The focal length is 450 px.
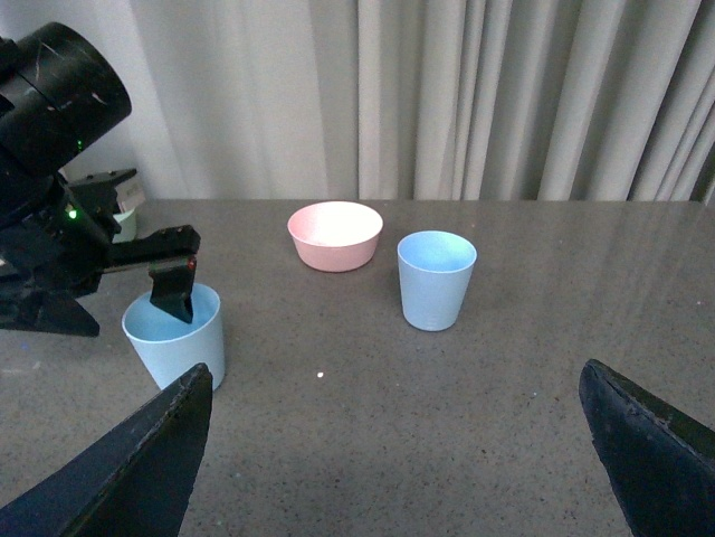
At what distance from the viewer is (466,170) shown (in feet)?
2.345

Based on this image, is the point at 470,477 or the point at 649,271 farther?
the point at 649,271

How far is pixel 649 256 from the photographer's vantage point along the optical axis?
0.590m

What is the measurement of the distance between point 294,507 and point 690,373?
0.381 m

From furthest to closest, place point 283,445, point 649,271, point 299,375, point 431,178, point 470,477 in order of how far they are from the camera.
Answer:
1. point 431,178
2. point 649,271
3. point 299,375
4. point 283,445
5. point 470,477

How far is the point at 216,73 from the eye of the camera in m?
0.645

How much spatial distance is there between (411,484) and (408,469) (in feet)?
0.041

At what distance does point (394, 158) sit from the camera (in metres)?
0.711

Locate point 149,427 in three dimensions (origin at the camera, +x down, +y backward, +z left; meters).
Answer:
(0.026, -0.076, 0.036)

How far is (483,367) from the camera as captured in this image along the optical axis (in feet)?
1.383

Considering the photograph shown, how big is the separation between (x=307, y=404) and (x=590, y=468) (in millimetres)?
228

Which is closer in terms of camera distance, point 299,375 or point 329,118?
point 299,375

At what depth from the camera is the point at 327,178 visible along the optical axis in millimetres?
726

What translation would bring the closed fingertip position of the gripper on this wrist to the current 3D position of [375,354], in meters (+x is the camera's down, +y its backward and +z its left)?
(0.056, -0.335, -0.010)

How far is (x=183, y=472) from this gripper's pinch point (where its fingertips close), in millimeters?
47

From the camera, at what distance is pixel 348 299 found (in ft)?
1.678

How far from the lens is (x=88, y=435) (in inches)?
14.09

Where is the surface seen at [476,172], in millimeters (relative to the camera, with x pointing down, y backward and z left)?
(-161, -711, -190)

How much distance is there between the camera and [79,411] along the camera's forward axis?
37.8 centimetres

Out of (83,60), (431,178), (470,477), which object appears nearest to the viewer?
(83,60)

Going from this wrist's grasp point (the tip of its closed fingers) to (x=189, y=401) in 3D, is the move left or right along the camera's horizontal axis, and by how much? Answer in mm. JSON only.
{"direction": "left", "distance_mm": 41}

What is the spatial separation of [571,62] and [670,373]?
453mm

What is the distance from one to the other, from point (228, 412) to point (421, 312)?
0.667 feet

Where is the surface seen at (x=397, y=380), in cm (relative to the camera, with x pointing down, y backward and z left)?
(9.8, -40.6, -3.6)

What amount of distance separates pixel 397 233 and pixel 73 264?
43.8cm

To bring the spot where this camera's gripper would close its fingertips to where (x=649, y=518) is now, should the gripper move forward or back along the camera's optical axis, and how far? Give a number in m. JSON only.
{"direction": "back", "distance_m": 0.020}

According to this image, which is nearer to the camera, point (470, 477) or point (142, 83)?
point (470, 477)
